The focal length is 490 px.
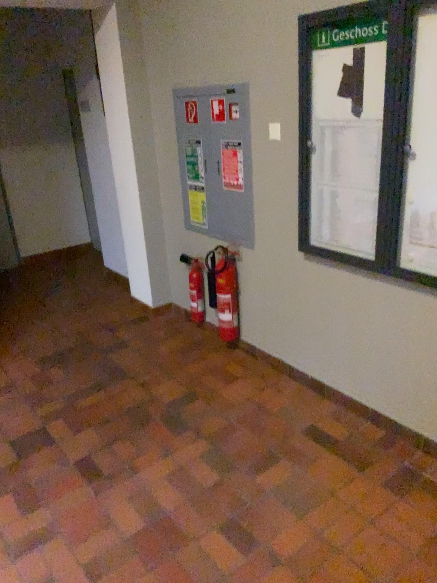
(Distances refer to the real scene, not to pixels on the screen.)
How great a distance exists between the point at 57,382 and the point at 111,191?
195 centimetres

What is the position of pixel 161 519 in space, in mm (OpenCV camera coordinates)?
(-243, 1016, 2115)

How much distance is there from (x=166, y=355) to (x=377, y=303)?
1.62 metres

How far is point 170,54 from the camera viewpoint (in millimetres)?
3217

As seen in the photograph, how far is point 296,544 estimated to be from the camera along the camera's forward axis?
6.37ft

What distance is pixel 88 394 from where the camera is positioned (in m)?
3.06

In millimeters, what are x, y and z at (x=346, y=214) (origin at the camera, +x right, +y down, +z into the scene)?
(628, -347, 2383)

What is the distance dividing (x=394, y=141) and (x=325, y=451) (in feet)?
4.93

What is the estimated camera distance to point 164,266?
3.99m

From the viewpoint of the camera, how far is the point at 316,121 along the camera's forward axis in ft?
7.75

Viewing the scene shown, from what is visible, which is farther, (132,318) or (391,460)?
(132,318)

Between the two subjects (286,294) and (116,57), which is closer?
(286,294)

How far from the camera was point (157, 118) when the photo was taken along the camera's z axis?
356 centimetres

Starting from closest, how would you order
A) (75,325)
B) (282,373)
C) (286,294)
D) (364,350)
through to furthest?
(364,350)
(286,294)
(282,373)
(75,325)

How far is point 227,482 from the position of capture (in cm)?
229

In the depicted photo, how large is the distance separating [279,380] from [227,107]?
1.69 m

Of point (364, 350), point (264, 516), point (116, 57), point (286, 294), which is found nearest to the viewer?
point (264, 516)

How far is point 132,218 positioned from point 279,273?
153 cm

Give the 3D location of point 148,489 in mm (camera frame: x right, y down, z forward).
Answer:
(-326, 959, 2285)

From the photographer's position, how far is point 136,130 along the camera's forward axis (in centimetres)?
365

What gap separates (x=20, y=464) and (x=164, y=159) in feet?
7.44

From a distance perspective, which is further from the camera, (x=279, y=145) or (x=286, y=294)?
(x=286, y=294)

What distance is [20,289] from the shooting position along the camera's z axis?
16.1 ft
